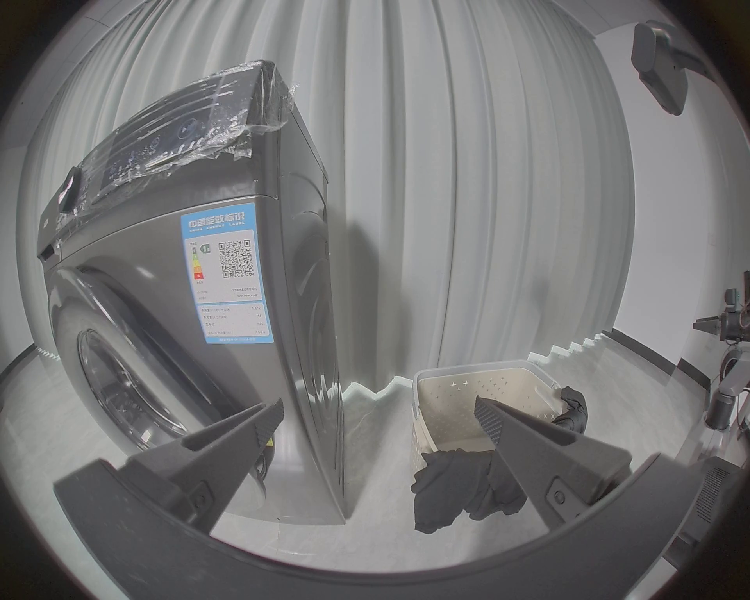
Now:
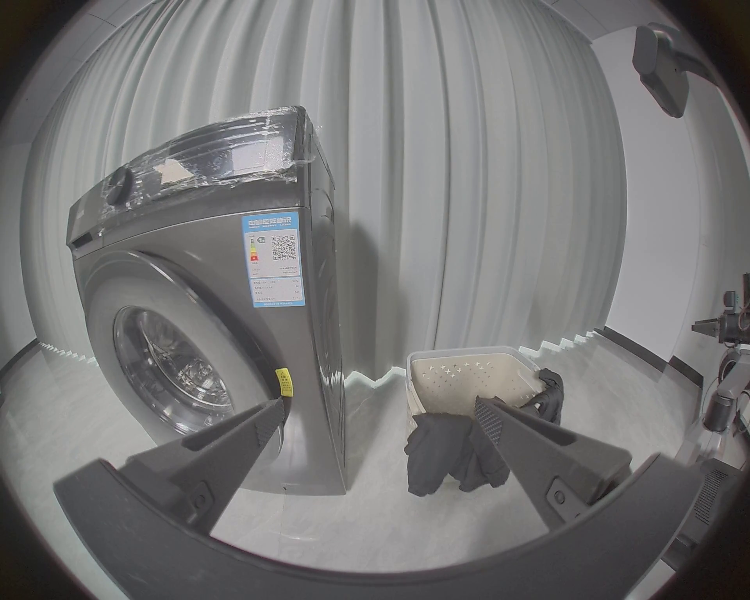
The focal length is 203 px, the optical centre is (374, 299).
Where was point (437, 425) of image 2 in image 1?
[451, 465]
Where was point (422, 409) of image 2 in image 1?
[432, 444]
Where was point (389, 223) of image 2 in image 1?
[391, 222]
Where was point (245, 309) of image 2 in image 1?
[199, 345]
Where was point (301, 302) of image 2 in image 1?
[267, 338]
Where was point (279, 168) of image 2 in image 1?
[226, 138]
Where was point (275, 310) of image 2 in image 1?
[235, 346]
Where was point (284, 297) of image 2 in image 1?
[243, 331]
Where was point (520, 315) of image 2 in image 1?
[531, 320]
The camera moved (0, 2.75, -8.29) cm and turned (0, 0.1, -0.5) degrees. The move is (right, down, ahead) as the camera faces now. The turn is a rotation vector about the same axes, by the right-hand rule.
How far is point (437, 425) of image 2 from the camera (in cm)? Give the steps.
Same point in image 1: (451, 465)
Lens distortion: too large to triangulate
Estimated depth: about 34.5 cm
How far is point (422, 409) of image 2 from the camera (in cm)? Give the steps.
Same point in image 1: (432, 444)
Lens distortion: too large to triangulate
Estimated depth: about 38.8 cm
